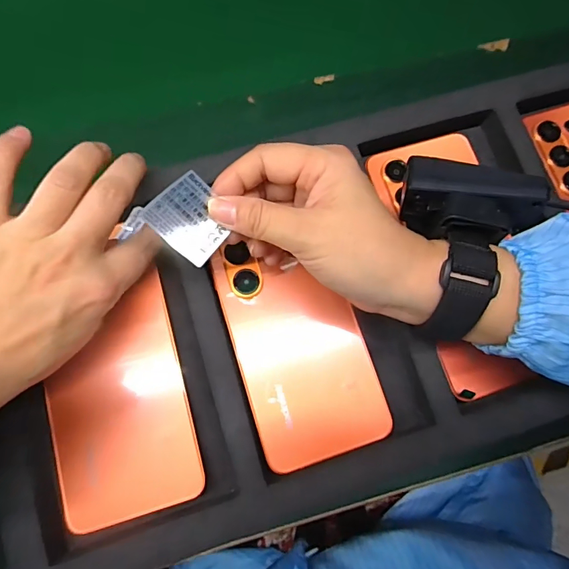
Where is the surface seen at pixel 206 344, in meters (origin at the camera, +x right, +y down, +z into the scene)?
(-0.045, 0.035, 0.254)

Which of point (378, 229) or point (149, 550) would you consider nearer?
point (378, 229)

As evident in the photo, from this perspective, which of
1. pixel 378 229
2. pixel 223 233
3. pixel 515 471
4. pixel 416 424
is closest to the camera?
pixel 378 229

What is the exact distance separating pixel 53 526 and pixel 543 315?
10.73 inches

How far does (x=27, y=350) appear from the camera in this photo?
208mm

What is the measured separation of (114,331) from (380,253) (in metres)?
0.168

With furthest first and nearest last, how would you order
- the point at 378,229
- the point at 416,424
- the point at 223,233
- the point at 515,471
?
the point at 515,471 > the point at 416,424 > the point at 223,233 > the point at 378,229

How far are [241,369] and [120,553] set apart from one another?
0.363ft

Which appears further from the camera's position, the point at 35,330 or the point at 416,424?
the point at 416,424

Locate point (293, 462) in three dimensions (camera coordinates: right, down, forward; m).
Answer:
(0.006, 0.102, 0.248)

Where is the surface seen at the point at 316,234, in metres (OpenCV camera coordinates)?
(0.015, -0.024, 0.201)

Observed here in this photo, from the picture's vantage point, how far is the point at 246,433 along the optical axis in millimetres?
244

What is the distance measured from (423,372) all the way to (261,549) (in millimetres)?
330

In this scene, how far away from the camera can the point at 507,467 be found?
44.0 cm

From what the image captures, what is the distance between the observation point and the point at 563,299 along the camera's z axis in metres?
0.195

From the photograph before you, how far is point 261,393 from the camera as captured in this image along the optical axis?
0.256 m

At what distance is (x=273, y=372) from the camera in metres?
0.259

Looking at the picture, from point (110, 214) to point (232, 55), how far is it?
0.360 metres

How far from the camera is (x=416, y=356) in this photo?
0.836 ft

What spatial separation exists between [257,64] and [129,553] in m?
0.484

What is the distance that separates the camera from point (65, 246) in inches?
8.25

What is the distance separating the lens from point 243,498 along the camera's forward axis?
0.234 meters

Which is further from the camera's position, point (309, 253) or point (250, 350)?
point (250, 350)
